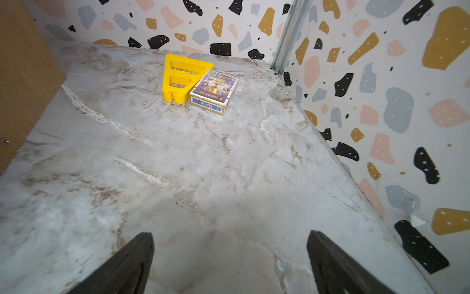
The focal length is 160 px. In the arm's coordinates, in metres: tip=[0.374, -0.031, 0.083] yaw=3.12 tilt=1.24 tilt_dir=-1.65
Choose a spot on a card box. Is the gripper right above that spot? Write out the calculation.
Card box: pixel (214, 91)
Where the gripper would land: (219, 266)
Gap right in the image ≈ -0.025 m
Gap up in the image ≈ 0.222 m
Image right, in the arm's axes = (cos(yaw), sin(yaw)) = (cos(3.12), sin(3.12)) = (-1.000, 0.022)
Image up, in the arm's axes = (-sin(yaw), cos(yaw)) = (-0.022, -1.000)
Move = gap right · image right + gap up · image up = -0.025 · (-1.000, 0.022) + 0.222 · (-0.022, -1.000) = (0.020, -0.223) m
Target = tip + move = (0.374, -0.031) + (0.020, -0.223) = (0.394, -0.254) m
Length of the move = √(0.020² + (-0.223)²) = 0.224 m
Lined up (within 0.02 m)? 0.224 ≥ 0.02, so no
